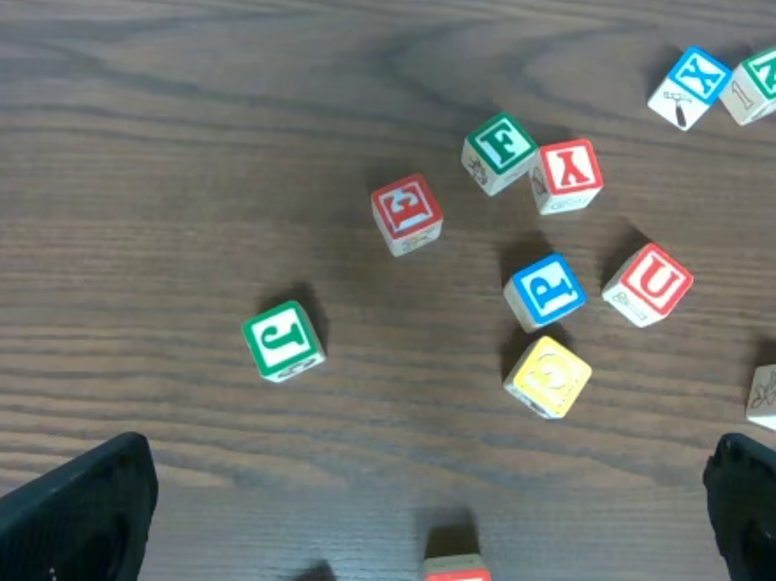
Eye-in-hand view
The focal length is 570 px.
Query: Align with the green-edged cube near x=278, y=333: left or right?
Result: left
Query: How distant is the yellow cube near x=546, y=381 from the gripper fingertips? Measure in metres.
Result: 0.198 m
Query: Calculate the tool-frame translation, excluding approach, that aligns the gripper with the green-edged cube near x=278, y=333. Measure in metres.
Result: 0.073 m left, then 0.083 m down
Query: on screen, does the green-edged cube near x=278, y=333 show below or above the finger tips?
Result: above
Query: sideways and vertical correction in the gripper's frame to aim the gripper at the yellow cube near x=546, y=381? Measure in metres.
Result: 0.060 m right, then 0.104 m down
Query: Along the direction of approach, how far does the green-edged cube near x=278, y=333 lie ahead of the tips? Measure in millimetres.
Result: 169 mm
